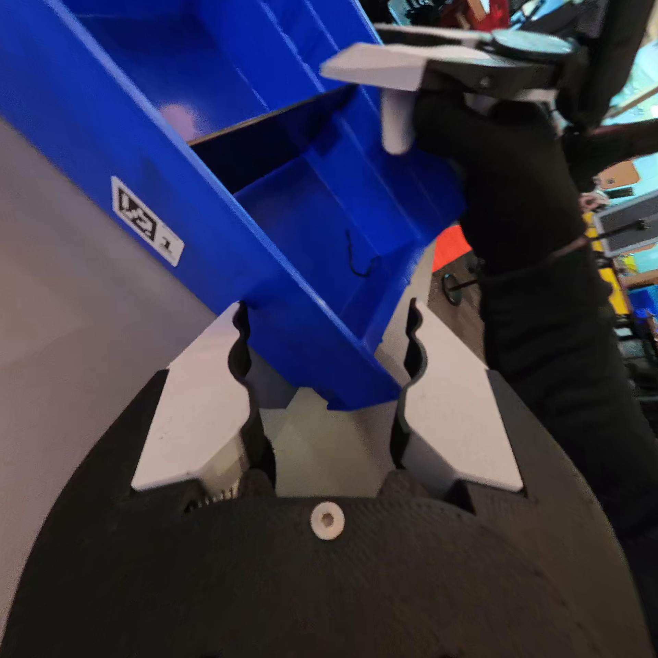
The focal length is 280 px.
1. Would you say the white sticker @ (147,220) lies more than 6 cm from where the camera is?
yes
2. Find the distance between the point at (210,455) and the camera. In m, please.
0.063 m
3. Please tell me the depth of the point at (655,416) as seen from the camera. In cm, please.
202.2 cm
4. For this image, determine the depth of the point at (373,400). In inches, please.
6.2 in
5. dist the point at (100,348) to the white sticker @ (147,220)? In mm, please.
70 mm
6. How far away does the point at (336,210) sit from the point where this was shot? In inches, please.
11.2 in
